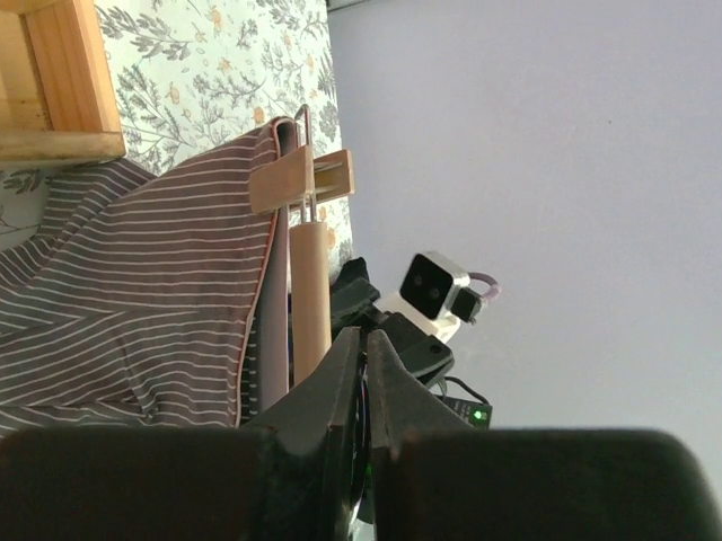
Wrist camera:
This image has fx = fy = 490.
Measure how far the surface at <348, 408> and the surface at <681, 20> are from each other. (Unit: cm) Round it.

76cm.

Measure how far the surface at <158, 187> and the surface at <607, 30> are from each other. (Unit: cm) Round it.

66cm.

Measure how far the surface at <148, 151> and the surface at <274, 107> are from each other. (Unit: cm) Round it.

22cm.

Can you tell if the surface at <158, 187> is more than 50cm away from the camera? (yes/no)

No.

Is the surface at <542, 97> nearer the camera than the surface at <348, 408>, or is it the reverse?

The surface at <348, 408>.

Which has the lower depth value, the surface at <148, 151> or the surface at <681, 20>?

The surface at <148, 151>.

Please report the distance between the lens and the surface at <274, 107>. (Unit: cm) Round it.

59cm.

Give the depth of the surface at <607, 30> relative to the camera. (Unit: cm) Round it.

65cm.

